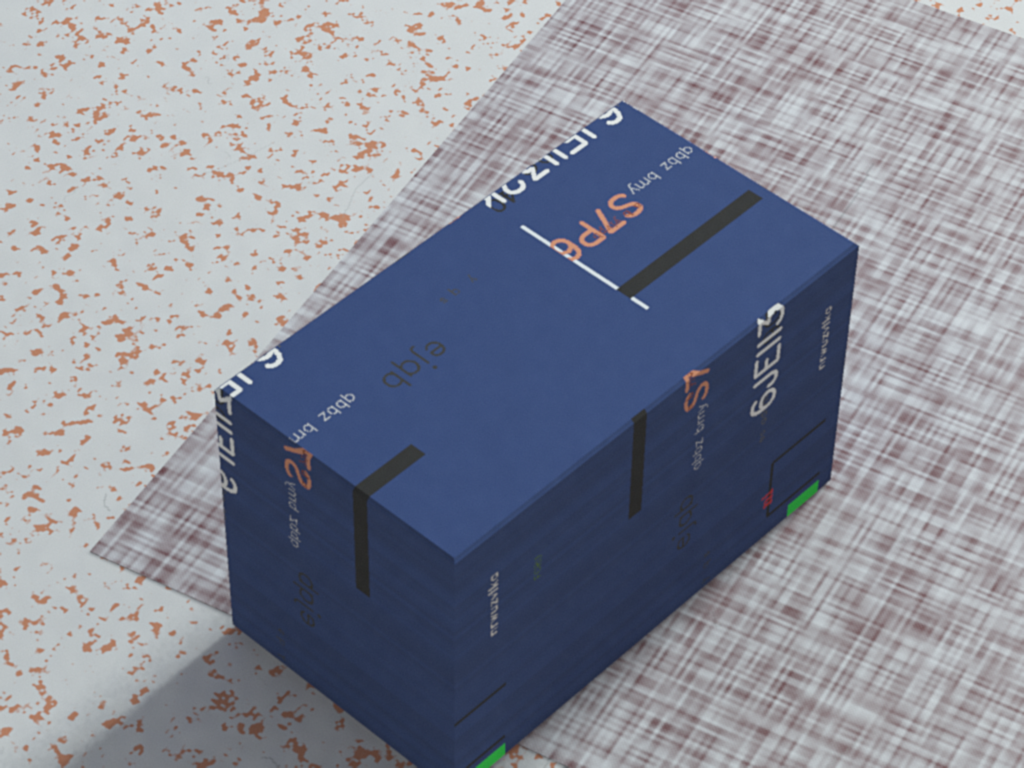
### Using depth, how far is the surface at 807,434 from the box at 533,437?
9.2 cm

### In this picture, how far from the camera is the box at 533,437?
63.1 cm

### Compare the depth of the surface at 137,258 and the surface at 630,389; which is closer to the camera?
The surface at 630,389

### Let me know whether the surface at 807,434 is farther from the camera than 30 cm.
Yes

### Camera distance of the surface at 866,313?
76.1 cm

